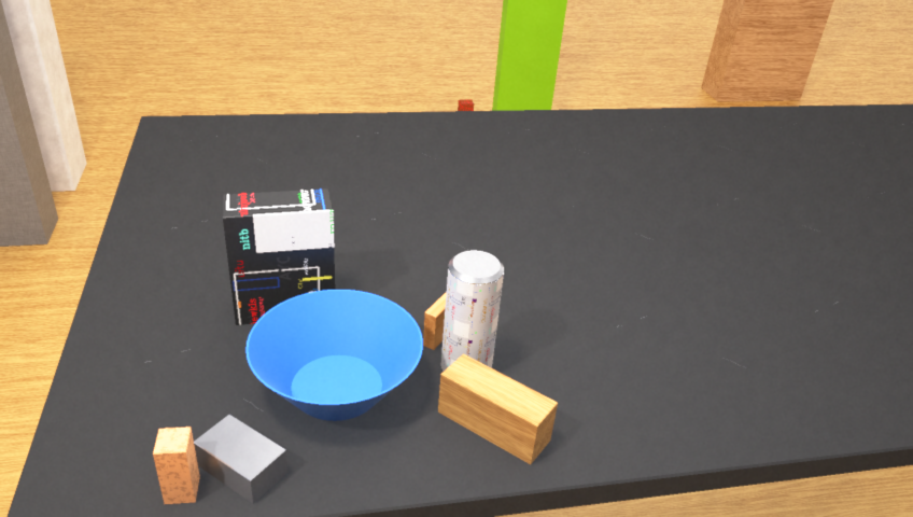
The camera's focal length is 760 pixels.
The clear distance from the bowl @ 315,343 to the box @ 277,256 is 3.1 cm.
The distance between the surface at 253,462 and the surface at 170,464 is 6.6 cm.
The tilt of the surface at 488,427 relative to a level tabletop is 90°.
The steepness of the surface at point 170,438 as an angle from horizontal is 0°.
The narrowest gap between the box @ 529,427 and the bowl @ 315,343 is 2.4 cm.
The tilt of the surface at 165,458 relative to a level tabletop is 88°.
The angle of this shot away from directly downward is 56°.
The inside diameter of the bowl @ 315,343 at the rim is 16.2 cm.
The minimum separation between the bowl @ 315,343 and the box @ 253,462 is 3.6 cm.
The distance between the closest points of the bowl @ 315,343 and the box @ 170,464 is 7.3 cm.
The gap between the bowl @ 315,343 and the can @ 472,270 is 2.6 cm.
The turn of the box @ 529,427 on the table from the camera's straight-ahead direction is 58°.
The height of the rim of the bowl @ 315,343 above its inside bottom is 5.7 cm.
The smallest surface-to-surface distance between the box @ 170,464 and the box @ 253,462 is 0.7 cm.
